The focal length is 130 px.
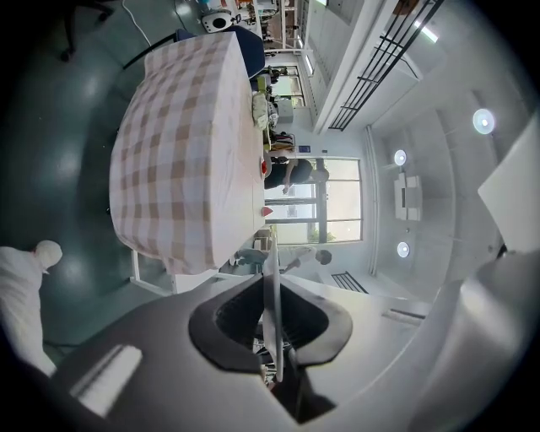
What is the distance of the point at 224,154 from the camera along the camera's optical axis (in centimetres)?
23.7

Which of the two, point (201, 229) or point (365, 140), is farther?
point (365, 140)

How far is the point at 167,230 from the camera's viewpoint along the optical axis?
0.196m

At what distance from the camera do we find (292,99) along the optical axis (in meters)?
4.122

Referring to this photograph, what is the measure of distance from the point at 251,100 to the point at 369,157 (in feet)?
19.012

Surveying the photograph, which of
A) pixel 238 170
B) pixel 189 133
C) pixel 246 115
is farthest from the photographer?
pixel 246 115

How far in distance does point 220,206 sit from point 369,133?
6.362 meters

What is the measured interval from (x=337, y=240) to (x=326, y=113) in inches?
184.08

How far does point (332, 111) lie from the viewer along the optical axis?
3.106 metres

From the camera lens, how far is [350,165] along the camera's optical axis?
451.2 centimetres

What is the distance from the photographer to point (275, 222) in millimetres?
4989

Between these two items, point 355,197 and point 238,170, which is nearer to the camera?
point 238,170

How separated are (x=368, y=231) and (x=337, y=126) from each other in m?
4.441

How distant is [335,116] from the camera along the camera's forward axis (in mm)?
3304

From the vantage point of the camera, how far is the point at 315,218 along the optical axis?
4.803 m

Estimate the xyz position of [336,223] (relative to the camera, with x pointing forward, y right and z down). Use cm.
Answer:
(473.4, 262.6, 37.4)

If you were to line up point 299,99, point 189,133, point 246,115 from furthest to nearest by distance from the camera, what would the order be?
point 299,99 > point 246,115 > point 189,133

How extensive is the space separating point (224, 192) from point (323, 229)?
509.4 centimetres

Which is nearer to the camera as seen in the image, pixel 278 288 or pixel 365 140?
pixel 278 288

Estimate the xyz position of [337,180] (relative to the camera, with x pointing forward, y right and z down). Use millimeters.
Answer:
(4617, 2641, -1333)

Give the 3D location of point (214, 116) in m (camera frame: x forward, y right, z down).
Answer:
(0.183, -0.098, -0.174)

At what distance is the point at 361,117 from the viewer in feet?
11.085

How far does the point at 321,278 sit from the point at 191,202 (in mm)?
5405
